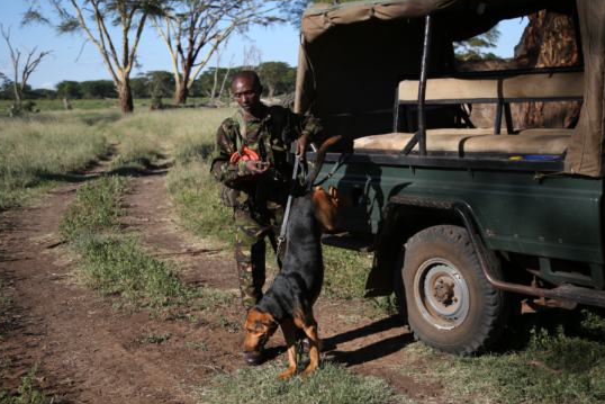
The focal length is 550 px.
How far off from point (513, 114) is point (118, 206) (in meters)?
6.68

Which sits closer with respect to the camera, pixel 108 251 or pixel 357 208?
pixel 357 208

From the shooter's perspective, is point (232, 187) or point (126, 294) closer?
point (232, 187)

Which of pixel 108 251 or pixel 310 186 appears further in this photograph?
pixel 108 251

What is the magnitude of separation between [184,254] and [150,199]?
391 cm

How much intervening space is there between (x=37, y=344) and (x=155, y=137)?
63.2 feet

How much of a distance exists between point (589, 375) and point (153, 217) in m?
6.95

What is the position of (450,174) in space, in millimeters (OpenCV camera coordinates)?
(968, -177, 3620)

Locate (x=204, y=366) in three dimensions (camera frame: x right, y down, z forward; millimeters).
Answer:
(-668, 1115, 3778)

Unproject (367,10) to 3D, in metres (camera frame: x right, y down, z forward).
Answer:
(0.47, -1.38, 3.99)

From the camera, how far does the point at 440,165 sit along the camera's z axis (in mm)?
3632

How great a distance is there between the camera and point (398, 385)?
3.42 m

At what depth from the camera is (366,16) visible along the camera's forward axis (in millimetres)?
4023

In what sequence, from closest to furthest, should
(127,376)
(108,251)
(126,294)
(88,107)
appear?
(127,376), (126,294), (108,251), (88,107)

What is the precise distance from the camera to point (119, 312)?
4.90 m

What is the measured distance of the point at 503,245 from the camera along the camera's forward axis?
3.36m

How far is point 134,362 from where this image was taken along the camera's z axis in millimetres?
3867

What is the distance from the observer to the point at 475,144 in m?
3.80

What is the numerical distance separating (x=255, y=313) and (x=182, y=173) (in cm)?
843

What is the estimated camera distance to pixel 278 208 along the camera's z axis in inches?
158

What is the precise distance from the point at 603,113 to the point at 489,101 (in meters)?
1.73

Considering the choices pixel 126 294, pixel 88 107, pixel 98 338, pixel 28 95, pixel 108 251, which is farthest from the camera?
pixel 28 95

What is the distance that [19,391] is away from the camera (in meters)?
3.13
